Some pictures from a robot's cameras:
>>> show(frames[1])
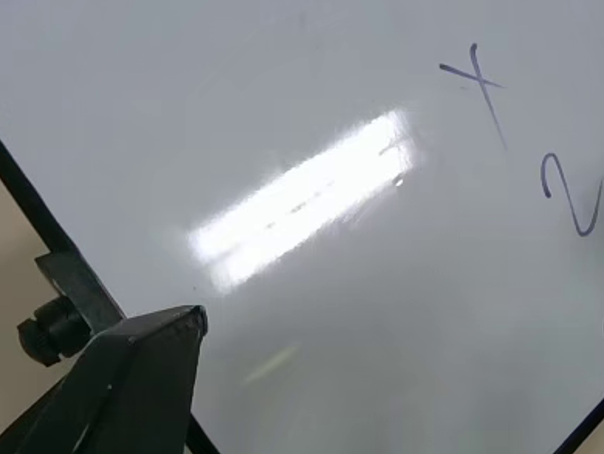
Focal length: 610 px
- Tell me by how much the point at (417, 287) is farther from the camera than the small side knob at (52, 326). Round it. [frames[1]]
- 4 centimetres
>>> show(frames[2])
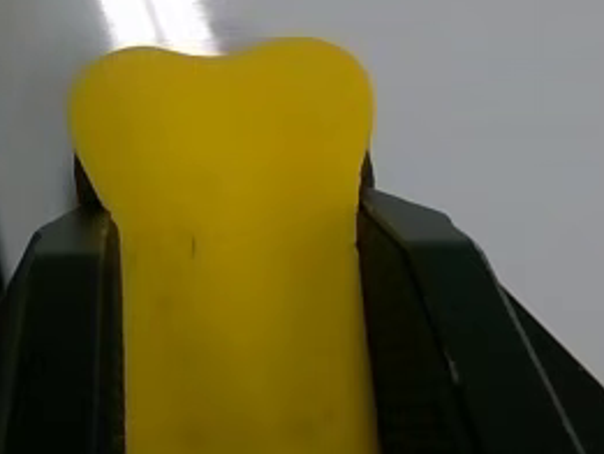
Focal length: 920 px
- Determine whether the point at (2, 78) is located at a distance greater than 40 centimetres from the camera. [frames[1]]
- no
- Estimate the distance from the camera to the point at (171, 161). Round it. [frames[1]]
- 17 centimetres
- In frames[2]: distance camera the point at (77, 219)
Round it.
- 9 centimetres
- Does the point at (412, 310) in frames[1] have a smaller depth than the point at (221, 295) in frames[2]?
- no
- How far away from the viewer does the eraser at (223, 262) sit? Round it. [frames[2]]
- 9 centimetres
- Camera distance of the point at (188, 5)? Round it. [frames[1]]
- 19 centimetres
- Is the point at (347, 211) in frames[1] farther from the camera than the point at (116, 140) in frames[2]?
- yes
